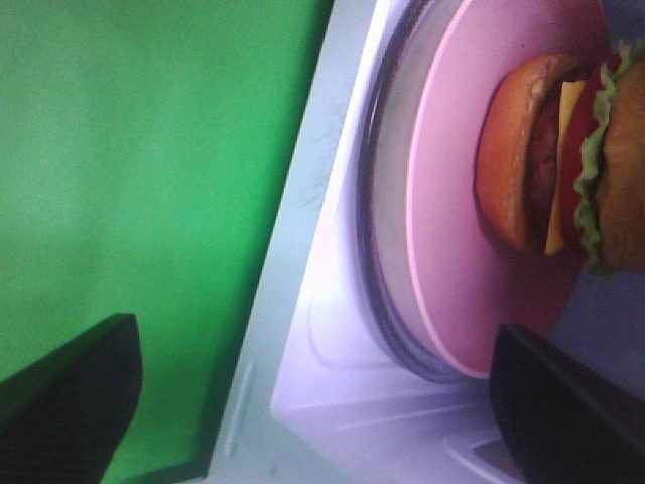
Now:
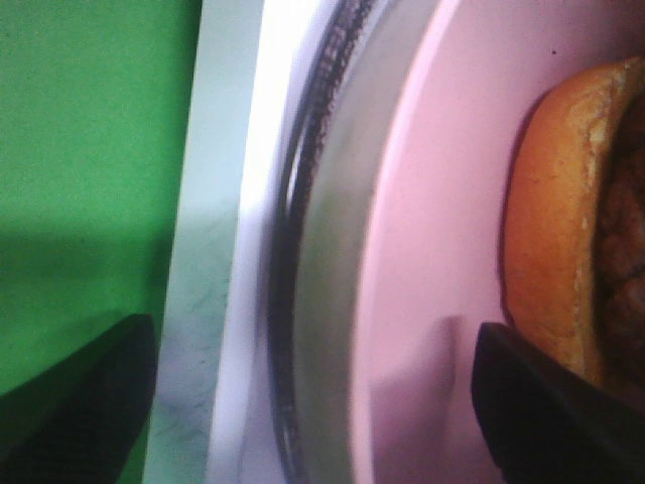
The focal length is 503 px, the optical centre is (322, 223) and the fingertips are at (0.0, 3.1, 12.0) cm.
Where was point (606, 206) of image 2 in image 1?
[535, 125]
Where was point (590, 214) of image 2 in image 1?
[526, 128]
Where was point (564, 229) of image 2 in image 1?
[512, 134]
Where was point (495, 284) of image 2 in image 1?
[471, 171]
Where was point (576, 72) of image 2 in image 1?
[531, 57]
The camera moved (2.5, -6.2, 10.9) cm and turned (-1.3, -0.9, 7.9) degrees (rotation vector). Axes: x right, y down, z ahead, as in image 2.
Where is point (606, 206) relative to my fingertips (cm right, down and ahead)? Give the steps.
In image 1: (535, 125)
Lens distortion: small
Corrected for the turn = (535, 125) rotated by (1.3, 0.9, -7.9) degrees = (529, 83)
Shift in y = 83 - 206 = -123 px
Pixels from centre = 83 - 223 = -140 px
Depth = (focal length * move down - pixels from centre * move ahead) / shift = (503 * (-6.2) - (-140) * 10.9) / (-123) = (-3118.6 - (-1526)) / (-123) = -1592.6 / (-123) = 12.9 cm
Right of the camera = (x - centre x) * depth / focal length = (606 - 322) * 12.9 / 503 = 7.3 cm
Down from the camera = (y - centre y) * depth / focal length = (206 - 223) * 12.9 / 503 = -0.4 cm
From the fingertips = (right, down, depth) - fingertips = (7.3, -0.4, 12.9) - (0.0, 3.1, 12.0) = (7.3, -3.5, 0.9) cm
Would the fingertips close on that exact spot? no
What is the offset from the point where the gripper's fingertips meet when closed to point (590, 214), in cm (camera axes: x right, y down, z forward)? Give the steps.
In image 1: (526, 128)
Lens distortion: small
Corrected for the turn = (526, 128) rotated by (1.3, 0.9, -7.9) degrees = (520, 87)
Shift in y = 87 - 214 = -127 px
Pixels from centre = 87 - 223 = -136 px
Depth = (focal length * move down - pixels from centre * move ahead) / shift = (503 * (-6.2) - (-136) * 10.9) / (-127) = (-3118.6 - (-1482.4)) / (-127) = -1636.2 / (-127) = 12.9 cm
Right of the camera = (x - centre x) * depth / focal length = (590 - 322) * 12.9 / 503 = 6.9 cm
Down from the camera = (y - centre y) * depth / focal length = (214 - 223) * 12.9 / 503 = -0.2 cm
From the fingertips = (right, down, depth) - fingertips = (6.9, -0.2, 12.9) - (0.0, 3.1, 12.0) = (6.9, -3.3, 0.9) cm
Would the fingertips close on that exact spot? no
